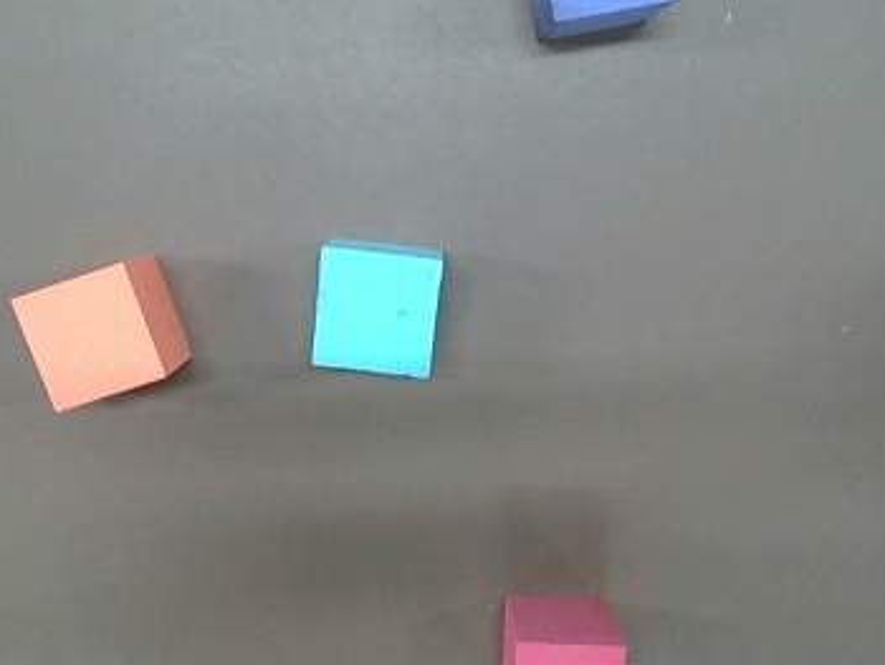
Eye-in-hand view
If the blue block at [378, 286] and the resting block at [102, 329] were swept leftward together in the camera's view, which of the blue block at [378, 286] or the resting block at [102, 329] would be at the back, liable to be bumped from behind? the blue block
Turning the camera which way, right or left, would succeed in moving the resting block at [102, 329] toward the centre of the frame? left
